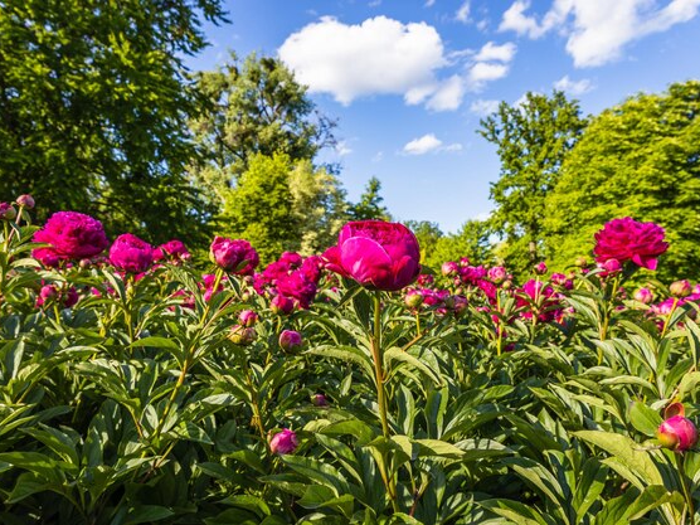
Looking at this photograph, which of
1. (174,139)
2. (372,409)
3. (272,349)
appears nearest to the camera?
(372,409)

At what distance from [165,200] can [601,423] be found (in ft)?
39.1

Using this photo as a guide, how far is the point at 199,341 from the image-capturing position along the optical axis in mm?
1334

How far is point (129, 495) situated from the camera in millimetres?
1089

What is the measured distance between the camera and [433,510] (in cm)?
97

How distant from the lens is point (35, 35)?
10405 mm

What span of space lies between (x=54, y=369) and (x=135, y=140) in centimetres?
1068

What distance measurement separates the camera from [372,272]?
0.86 metres

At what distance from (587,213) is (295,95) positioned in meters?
21.3

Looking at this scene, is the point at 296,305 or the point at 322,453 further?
the point at 296,305

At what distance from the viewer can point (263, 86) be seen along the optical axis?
1141 inches

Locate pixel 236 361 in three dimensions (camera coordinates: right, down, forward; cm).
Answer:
(-45, 39, 171)

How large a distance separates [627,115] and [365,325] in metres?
17.1

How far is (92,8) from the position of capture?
11.9 meters

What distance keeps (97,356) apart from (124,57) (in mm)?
11352

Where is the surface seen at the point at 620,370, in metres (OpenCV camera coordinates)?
(0.95, 0.38, 1.47)

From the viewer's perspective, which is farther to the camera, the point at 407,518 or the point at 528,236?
the point at 528,236

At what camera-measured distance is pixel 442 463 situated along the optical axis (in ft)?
3.36

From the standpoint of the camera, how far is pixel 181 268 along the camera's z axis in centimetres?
153

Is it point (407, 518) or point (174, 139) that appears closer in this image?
point (407, 518)

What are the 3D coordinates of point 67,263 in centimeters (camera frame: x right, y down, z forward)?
(-156, 1, 245)

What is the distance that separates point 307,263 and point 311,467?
1359mm

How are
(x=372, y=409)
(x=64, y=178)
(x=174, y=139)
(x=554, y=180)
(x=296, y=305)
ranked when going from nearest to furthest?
(x=372, y=409), (x=296, y=305), (x=64, y=178), (x=174, y=139), (x=554, y=180)
